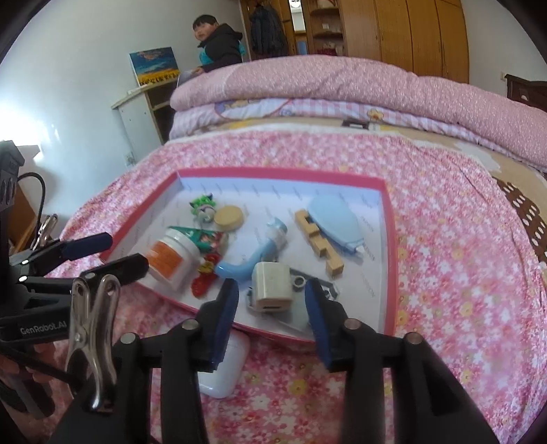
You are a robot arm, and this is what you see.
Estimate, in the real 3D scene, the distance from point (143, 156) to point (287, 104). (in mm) Around 1227 millimeters.
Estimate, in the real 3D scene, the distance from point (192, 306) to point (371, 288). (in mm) Around 148 millimeters.
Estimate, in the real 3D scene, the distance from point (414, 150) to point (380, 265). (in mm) Around 313 millimeters.
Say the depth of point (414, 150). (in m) 0.340 meters or so.
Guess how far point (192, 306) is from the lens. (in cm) Approximately 16.1 centimeters.
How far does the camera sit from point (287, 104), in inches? Roughly 23.2 inches.
